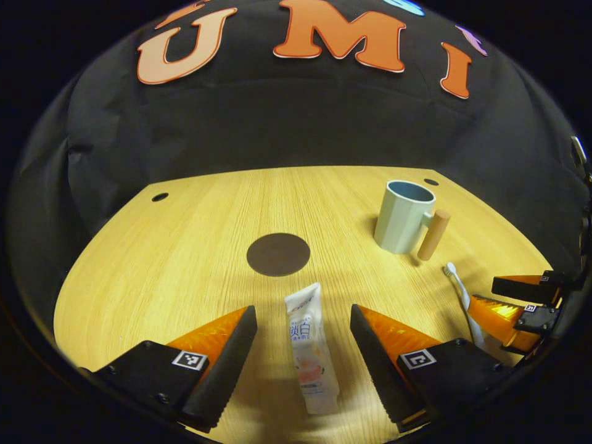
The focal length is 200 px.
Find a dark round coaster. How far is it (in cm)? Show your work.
Position in the image: (278, 254)
Opposite edges: (246, 254), (309, 254)
Apparent span = 309 − 246 = 63 px
Actual span ≈ 8.1 cm
Depth = focal length × actual span ÷ apparent span = 200 × 8.1 ÷ 63 = 25.7 cm
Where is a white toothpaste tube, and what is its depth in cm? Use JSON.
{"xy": [310, 348], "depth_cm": 13.5}
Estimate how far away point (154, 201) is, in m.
0.396
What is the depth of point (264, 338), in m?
0.153
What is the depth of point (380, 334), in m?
0.090
